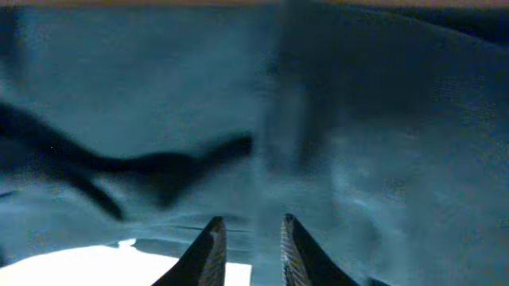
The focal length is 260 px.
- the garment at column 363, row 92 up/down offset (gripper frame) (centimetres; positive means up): 4.5
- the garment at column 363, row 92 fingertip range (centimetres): 7.5
